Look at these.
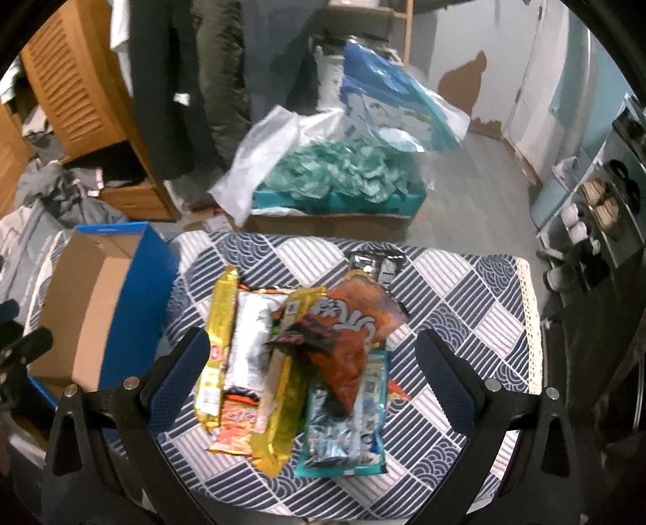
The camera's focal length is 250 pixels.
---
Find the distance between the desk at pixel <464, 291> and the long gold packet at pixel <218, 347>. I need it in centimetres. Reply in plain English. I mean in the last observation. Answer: I get 36.3 cm.
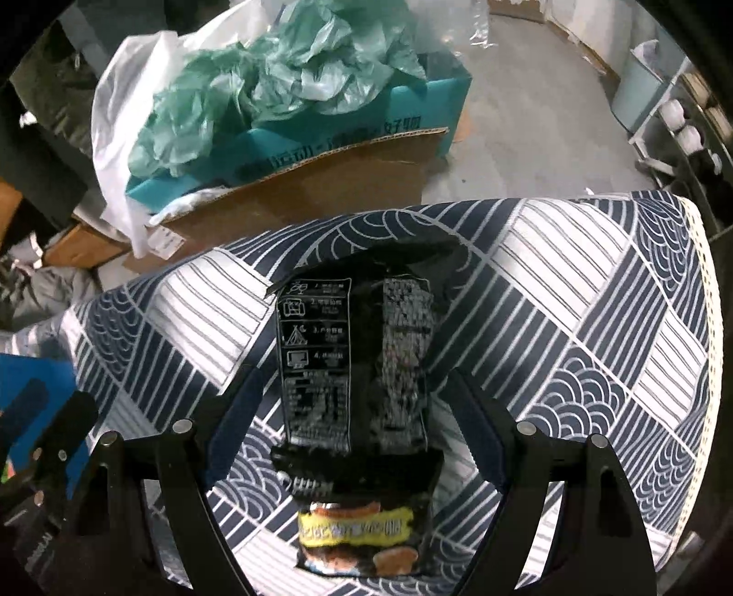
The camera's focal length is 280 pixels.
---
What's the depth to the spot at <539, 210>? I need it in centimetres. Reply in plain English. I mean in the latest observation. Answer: I'd say 12.2 cm.
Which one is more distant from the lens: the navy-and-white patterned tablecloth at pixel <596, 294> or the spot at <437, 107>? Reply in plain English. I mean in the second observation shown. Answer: That would be the spot at <437, 107>.
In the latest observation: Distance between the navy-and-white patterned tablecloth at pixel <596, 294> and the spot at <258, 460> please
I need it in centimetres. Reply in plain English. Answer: Estimated: 22.4 cm.
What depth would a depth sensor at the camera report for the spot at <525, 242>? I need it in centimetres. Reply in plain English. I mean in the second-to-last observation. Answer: Around 82.0 cm.
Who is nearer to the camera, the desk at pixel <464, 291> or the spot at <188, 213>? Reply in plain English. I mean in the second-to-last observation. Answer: That would be the desk at pixel <464, 291>.
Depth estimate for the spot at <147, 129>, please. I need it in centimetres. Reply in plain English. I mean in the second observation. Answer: The camera is 11.7 cm from the spot at <147, 129>.
